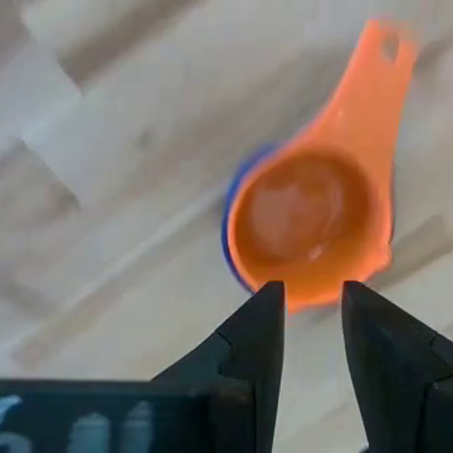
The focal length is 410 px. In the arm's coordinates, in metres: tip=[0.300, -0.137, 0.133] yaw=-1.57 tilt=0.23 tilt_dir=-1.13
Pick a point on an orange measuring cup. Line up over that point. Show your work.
Orange measuring cup: at (307, 224)
Spot straight below the gripper: (254, 211)
Gap right in the picture: about 0.031 m
Gap up in the picture: about -0.010 m
Picture right, in the arm's axes = (cos(yaw), sin(yaw)) = (cos(-1.57), sin(-1.57)) = (0.001, -1.000)
Picture up, in the arm's axes = (-sin(yaw), cos(yaw)) = (1.000, 0.001)
Move = gap right * picture right + gap up * picture up = 0.031 * (0.001, -1.000) + (-0.010) * (1.000, 0.001) = (-0.010, -0.031) m
Target = tip + move = (0.300, -0.137) + (-0.010, -0.031) = (0.290, -0.168) m
Length of the move = sqrt((-0.010)^2 + (-0.031)^2) = 0.033 m
Lined up to begin with (within 0.02 m)? 0.033 >= 0.02, so no
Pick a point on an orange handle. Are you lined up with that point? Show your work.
Orange handle: at (357, 125)
Spot straight below the gripper: (254, 211)
Gap right in the picture: about 0.043 m
Gap up in the picture: about 0.045 m
Picture right, in the arm's axes = (cos(yaw), sin(yaw)) = (cos(-1.57), sin(-1.57)) = (0.001, -1.000)
Picture up, in the arm's axes = (-sin(yaw), cos(yaw)) = (1.000, 0.001)
Move = gap right * picture right + gap up * picture up = 0.043 * (0.001, -1.000) + 0.045 * (1.000, 0.001) = (0.045, -0.043) m
Target = tip + move = (0.300, -0.137) + (0.045, -0.043) = (0.345, -0.180) m
Length of the move = sqrt(0.045^2 + (-0.043)^2) = 0.062 m
Lined up (within 0.02 m)? 0.062 >= 0.02, so no
